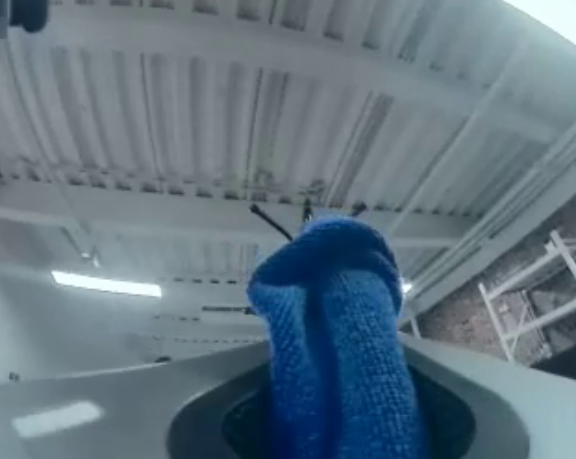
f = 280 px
The point at <376, 0> appears at a camera distance of four feet.
The picture puts the point at <536, 215> at a depth of seven feet.
The point at <465, 169> and the point at <376, 0> sit about six feet from each other.
Judging by eye, the point at <212, 230> is eight feet from the camera.
The point at <250, 32> is at a depth of four feet.
Taking depth into account, the point at <536, 215> and the point at <212, 230> are ten feet apart.
A string stretched from the point at <250, 32> to the point at <104, 165> would measure six feet.
